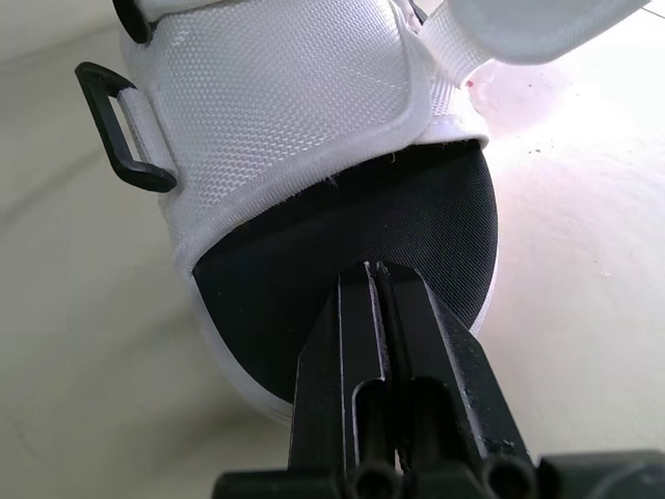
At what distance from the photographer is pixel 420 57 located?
101 millimetres

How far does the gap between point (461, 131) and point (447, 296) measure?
4.3 cm

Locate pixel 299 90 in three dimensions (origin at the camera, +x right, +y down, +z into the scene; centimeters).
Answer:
(-0.9, -3.8, 9.7)

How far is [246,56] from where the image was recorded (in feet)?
0.331

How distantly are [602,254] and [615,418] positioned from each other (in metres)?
0.052

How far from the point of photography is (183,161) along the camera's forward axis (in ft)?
0.322

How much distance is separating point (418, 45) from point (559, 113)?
0.097m

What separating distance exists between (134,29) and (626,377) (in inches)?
6.62

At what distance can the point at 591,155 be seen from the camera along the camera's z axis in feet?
0.508

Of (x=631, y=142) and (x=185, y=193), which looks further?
(x=631, y=142)

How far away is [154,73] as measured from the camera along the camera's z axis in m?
0.106

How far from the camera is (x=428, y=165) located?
0.113 m

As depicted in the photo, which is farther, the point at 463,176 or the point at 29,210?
the point at 29,210

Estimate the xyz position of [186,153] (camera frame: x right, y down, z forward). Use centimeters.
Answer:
(-3.6, -2.4, 9.8)

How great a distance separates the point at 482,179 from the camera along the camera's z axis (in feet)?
0.374

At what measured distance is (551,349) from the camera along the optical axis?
117 millimetres

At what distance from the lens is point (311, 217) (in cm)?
10.7

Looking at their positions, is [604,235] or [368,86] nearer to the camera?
[368,86]

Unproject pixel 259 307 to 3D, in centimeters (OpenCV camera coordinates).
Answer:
(-1.9, 1.4, 10.0)

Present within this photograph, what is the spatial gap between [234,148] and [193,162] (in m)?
0.011

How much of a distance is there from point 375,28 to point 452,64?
22 mm
